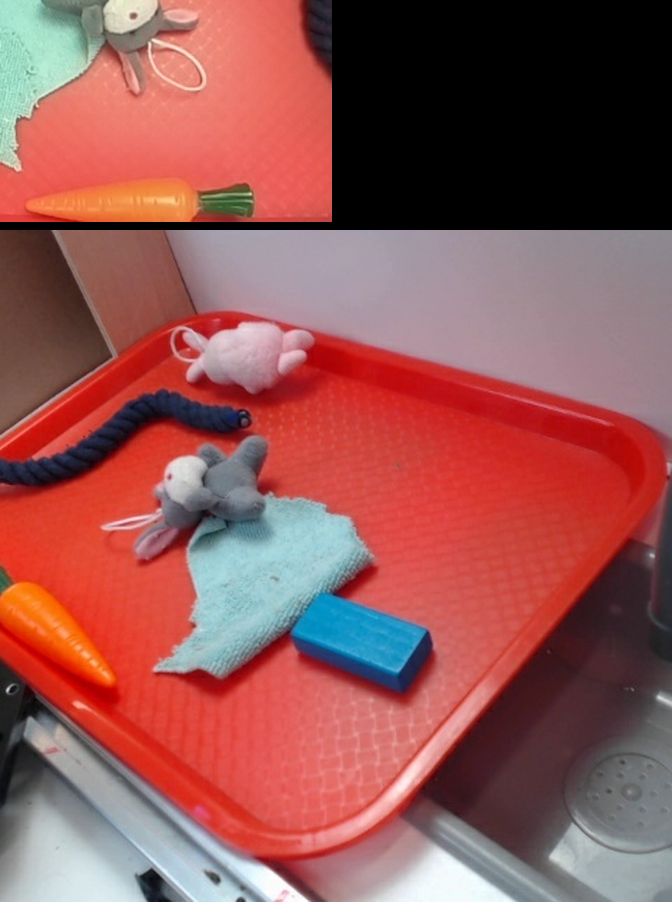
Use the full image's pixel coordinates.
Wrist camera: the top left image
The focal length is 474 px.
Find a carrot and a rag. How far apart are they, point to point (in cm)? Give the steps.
Carrot: pixel (139, 204), depth ≈ 25.5 cm
Rag: pixel (3, 55), depth ≈ 27.8 cm
Offset across the image ≈ 11.4 cm
Depth offset = 27.8 − 25.5 = 2.3 cm
Straight-line distance = √(offset across the image² + depth offset²) = √(11.4² + 2.3²) = 11.6 cm
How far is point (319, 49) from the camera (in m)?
0.275
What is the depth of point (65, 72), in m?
0.275
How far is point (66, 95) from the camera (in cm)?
27.7
